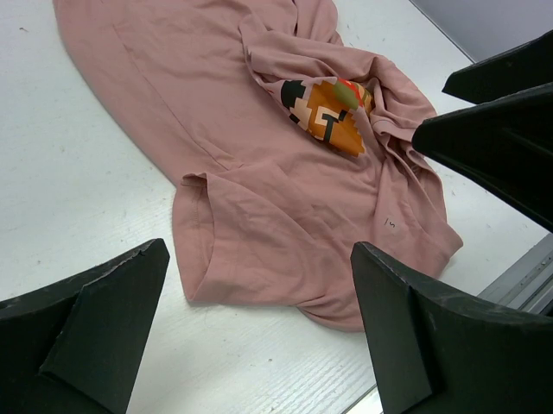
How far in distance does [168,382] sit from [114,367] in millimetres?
196

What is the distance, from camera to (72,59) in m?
0.393

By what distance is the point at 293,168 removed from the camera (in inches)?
15.38

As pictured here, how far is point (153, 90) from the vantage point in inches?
15.52

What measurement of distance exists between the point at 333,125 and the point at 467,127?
0.252 metres

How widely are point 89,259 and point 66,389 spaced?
0.250 meters

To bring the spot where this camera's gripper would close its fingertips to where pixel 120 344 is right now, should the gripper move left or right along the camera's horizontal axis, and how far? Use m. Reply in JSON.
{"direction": "left", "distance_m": 0.043}

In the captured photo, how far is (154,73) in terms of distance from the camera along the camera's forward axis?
405 mm

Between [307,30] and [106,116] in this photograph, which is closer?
[106,116]

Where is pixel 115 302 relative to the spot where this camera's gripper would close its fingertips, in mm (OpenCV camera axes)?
(-42, 12, -45)

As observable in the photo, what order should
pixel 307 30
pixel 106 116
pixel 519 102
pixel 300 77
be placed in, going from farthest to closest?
1. pixel 307 30
2. pixel 300 77
3. pixel 106 116
4. pixel 519 102

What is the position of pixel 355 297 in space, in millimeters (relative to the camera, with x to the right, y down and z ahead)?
(82, 84, 324)

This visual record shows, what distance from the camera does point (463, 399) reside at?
0.068m

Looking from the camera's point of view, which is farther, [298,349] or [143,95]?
[143,95]

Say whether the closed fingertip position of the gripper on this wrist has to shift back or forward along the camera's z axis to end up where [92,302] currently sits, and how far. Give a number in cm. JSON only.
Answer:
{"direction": "back", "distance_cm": 5.8}

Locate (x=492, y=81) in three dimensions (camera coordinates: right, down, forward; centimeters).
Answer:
(13.4, -7.7, 20.1)

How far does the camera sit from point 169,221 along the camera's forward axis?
0.334 meters

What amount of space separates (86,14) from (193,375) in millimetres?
446

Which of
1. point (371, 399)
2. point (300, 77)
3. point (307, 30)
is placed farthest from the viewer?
point (307, 30)

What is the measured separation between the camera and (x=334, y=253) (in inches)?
13.73

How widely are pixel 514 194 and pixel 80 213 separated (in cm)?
33.3

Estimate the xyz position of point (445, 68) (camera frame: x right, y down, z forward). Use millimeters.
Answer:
(280, -227, 536)

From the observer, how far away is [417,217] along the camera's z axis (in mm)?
387

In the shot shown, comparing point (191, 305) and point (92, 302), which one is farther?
point (191, 305)

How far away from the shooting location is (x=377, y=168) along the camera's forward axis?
16.07 inches

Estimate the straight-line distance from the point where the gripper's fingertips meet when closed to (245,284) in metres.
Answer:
0.174

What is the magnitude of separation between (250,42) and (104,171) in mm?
253
